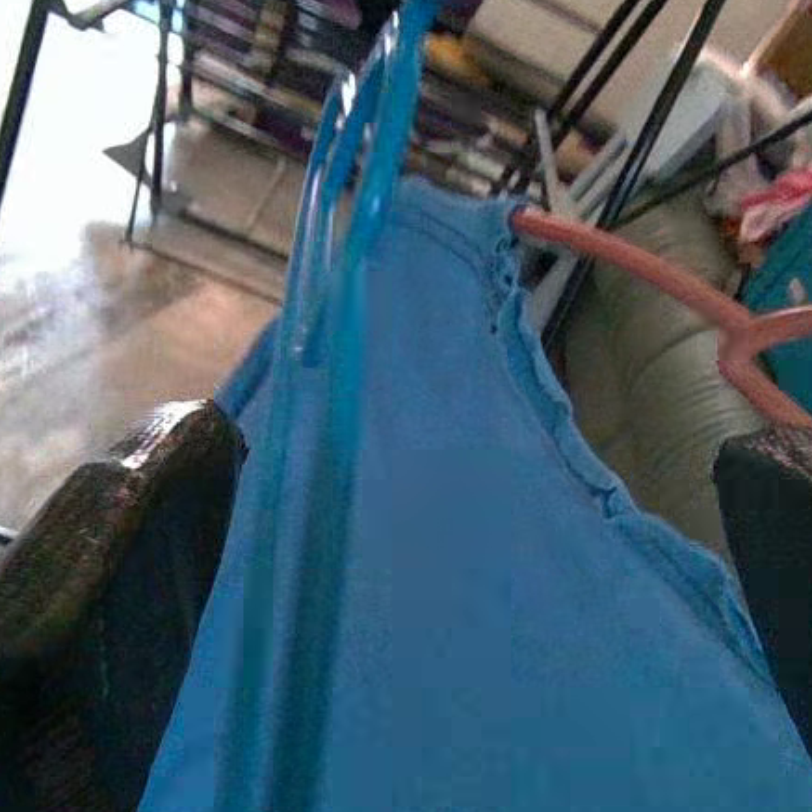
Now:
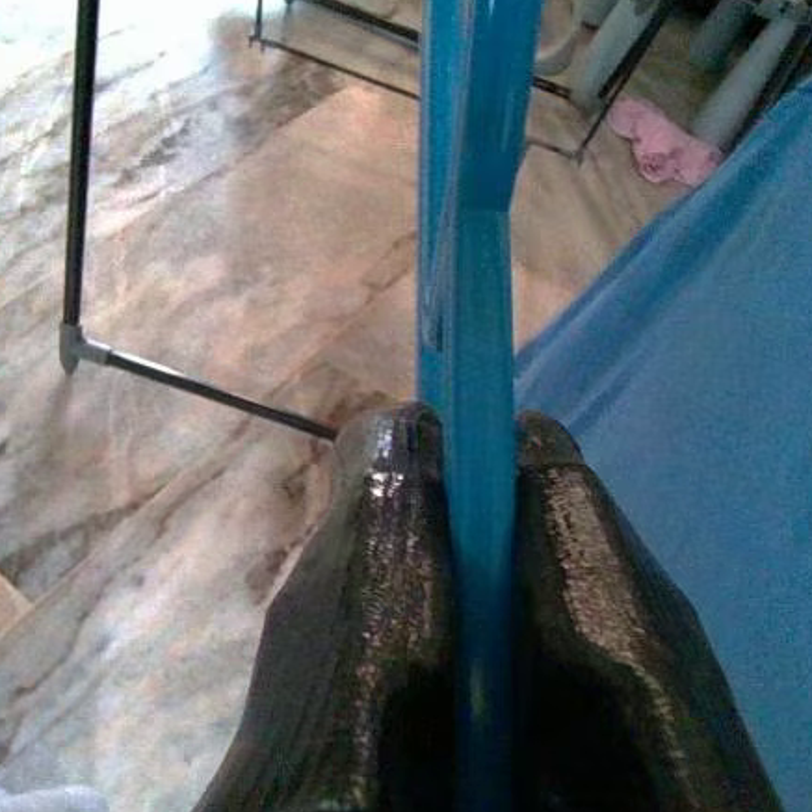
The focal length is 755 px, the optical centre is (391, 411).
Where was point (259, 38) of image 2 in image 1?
[128, 241]
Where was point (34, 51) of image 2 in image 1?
out of view
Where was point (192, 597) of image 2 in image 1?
hidden
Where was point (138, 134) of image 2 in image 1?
[3, 317]
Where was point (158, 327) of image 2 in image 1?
[13, 496]
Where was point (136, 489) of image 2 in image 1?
out of view
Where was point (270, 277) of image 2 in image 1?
hidden
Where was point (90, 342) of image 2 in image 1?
out of view
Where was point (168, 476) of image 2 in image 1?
hidden
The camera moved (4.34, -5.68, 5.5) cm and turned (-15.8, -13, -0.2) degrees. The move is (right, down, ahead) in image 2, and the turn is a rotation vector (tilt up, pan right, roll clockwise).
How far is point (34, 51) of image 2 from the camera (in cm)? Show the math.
In image 1: out of view, so can't triangulate
Depth by eye ≈ 108.1 cm
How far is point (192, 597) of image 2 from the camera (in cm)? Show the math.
In image 1: hidden, so can't triangulate
Depth by eye ≈ 76.6 cm
